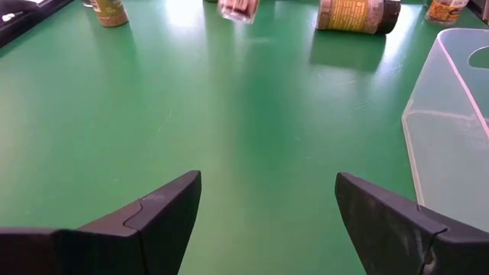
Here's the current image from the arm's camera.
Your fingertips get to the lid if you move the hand 0.178 m right, 0.088 m up and 0.274 m forward.
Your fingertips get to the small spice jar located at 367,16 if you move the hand 0.154 m right, 0.100 m up and 0.276 m forward.
